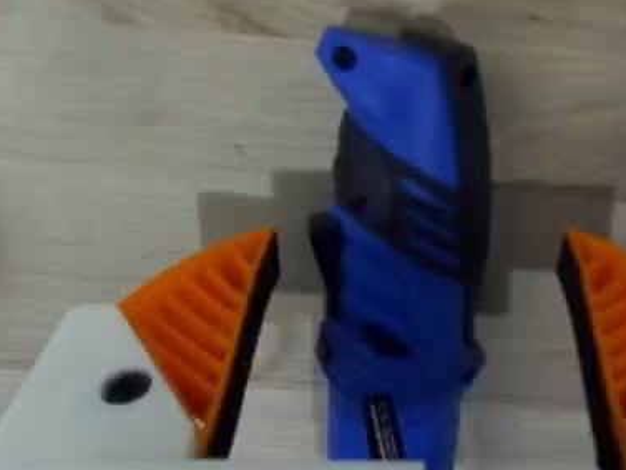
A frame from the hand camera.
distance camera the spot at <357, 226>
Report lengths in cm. Approx. 18.4 cm
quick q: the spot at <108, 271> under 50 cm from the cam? Yep
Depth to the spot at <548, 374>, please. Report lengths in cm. Approx. 23.3 cm
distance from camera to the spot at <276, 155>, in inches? Approx. 8.4 in
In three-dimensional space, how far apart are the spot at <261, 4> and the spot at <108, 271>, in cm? Approx. 11.4 cm
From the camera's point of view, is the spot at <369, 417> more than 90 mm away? Yep
